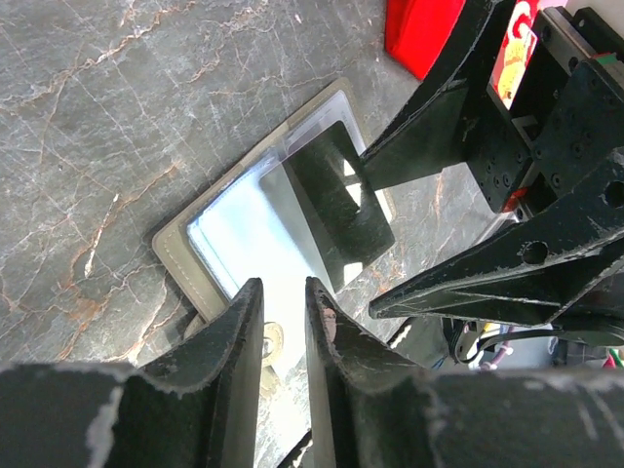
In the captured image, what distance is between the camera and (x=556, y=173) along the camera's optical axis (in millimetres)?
172

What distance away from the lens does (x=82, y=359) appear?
0.492 feet

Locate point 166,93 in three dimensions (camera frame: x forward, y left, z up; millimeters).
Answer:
(171, 60, 58)

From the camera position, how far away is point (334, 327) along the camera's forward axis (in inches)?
3.85

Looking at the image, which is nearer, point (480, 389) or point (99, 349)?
point (480, 389)

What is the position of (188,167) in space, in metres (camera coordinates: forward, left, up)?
(0.181, 0.054, 0.029)

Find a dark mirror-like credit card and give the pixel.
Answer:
(336, 210)

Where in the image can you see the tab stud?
[271,339]

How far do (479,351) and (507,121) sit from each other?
31.1 centimetres

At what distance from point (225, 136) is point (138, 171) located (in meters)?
0.047

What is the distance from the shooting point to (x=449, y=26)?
0.334 m

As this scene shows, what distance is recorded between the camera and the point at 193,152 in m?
0.182

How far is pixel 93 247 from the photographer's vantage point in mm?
151

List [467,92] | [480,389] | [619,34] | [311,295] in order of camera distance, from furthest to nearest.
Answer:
[467,92]
[619,34]
[311,295]
[480,389]

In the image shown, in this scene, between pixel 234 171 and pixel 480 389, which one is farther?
pixel 234 171

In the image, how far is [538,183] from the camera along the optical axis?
0.661 ft

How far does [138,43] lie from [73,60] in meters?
0.028

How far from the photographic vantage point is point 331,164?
0.217 m
